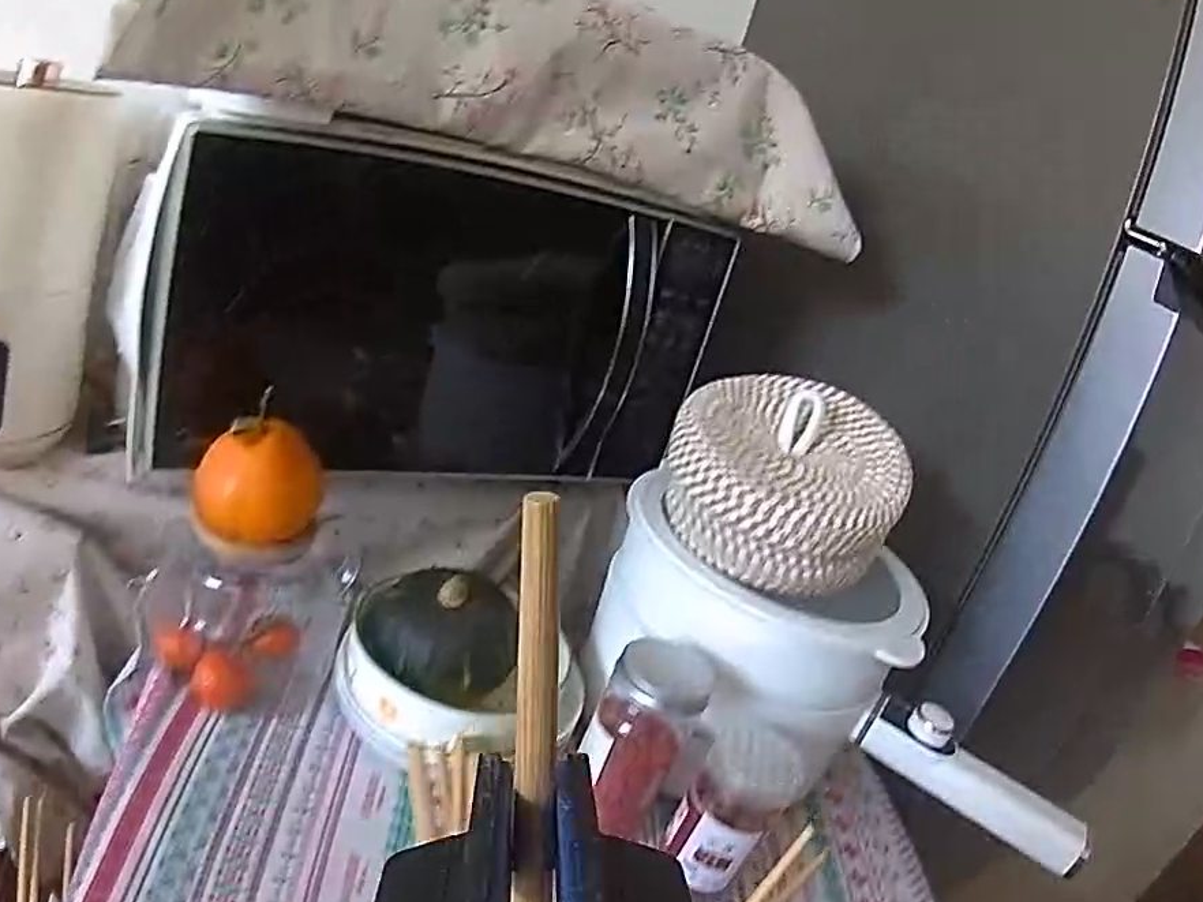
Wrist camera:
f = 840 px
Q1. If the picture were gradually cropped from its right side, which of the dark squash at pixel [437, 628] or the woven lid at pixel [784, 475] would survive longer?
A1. the dark squash

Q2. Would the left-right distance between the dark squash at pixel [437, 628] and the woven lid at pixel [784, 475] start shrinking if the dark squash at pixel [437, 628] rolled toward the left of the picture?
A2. no

